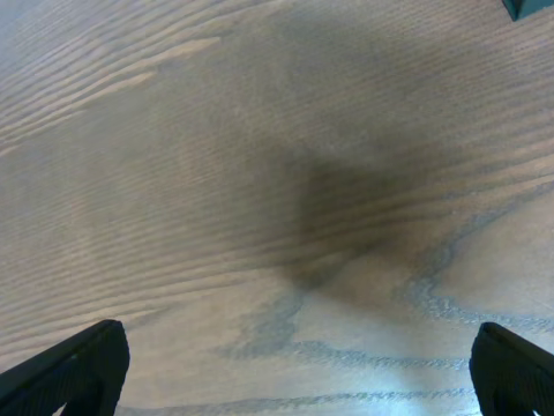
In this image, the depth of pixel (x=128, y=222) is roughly 28.4 cm.
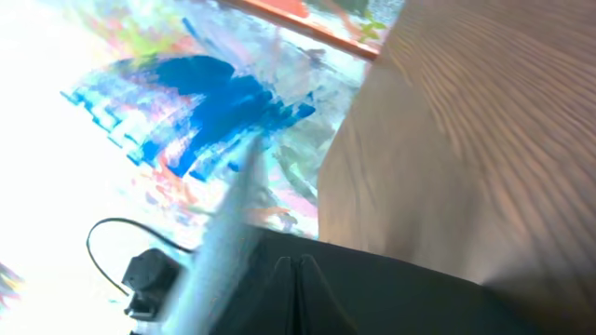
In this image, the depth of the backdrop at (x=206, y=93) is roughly 92.5 cm.
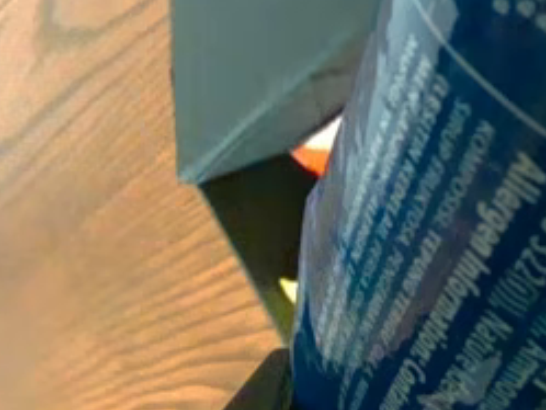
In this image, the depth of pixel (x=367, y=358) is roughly 6.8 cm.
